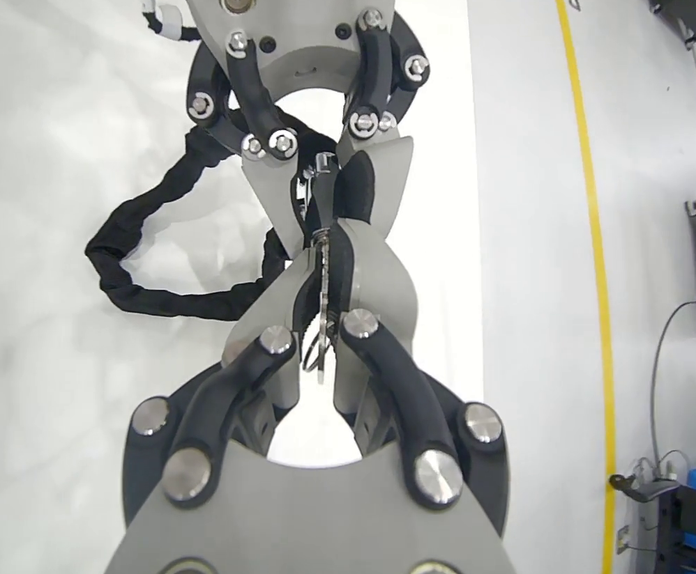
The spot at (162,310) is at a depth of 27 centimetres.
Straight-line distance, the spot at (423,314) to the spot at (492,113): 133 centimetres.
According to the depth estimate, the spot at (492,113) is 137 centimetres from the camera.
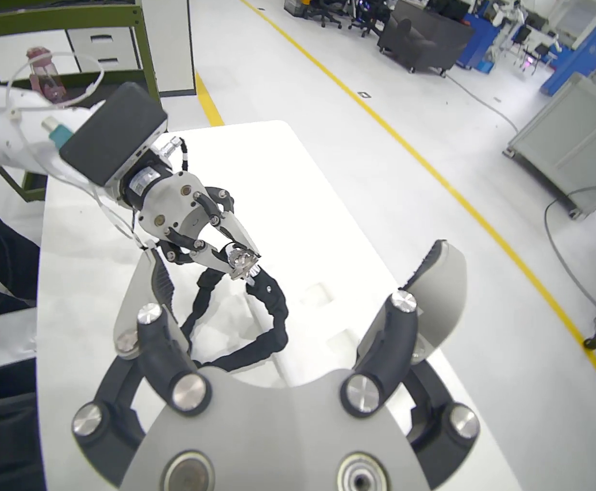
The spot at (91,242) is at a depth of 40 centimetres.
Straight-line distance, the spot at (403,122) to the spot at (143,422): 269 centimetres.
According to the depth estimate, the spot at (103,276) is 38 centimetres from the camera.
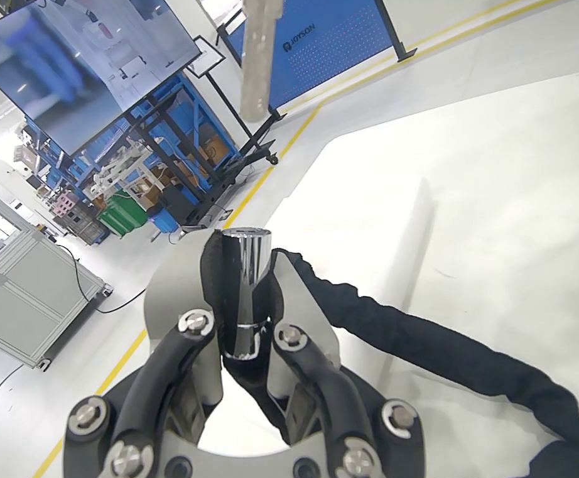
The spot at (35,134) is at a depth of 386 centimetres.
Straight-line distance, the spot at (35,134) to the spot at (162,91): 284 centimetres.
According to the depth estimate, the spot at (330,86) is 335 centimetres from the camera.
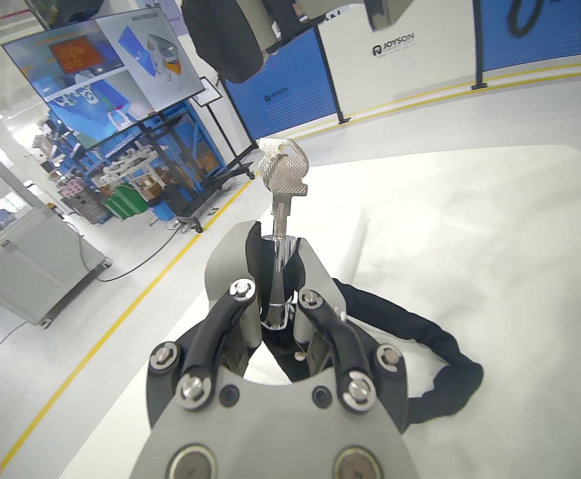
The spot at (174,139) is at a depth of 223 centimetres.
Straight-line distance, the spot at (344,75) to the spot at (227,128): 174 centimetres.
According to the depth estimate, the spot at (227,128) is 322 centimetres from the camera.
